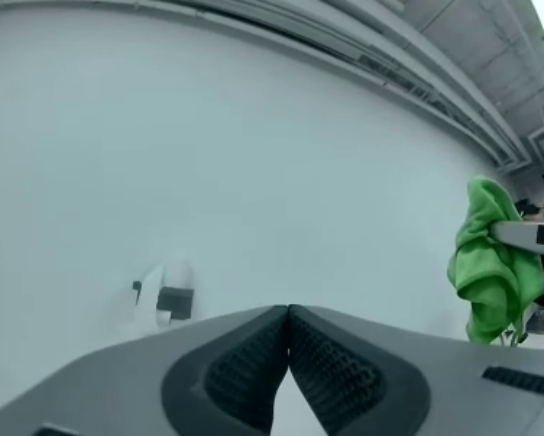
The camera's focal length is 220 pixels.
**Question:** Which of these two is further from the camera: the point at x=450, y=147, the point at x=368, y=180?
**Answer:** The point at x=450, y=147

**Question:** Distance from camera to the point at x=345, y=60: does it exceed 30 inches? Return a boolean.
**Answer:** True

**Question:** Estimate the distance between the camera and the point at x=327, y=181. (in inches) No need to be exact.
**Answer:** ~41 inches

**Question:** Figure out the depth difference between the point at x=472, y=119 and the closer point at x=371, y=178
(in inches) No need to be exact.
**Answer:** ~19 inches

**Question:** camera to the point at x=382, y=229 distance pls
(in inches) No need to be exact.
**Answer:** ~41 inches

